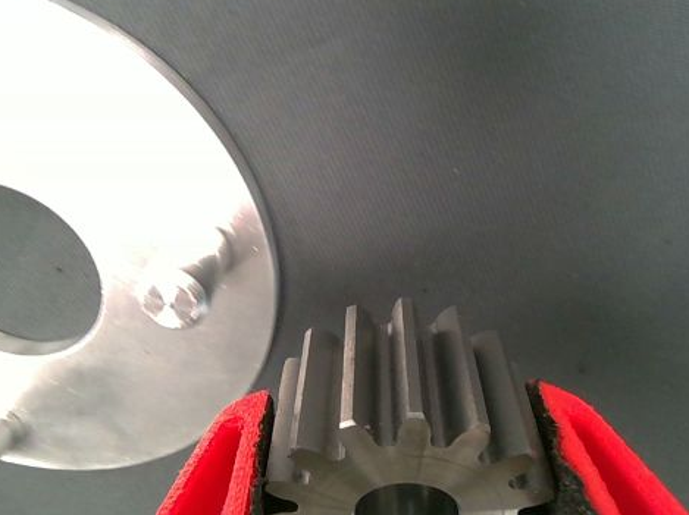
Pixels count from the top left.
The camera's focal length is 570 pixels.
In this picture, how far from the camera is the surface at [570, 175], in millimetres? 131 millimetres
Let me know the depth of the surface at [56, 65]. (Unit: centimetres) 11.6 centimetres
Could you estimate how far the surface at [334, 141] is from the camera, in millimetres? 129 millimetres
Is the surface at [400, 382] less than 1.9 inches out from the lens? no
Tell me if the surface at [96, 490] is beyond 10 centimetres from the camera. yes
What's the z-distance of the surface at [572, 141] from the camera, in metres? 0.127 metres
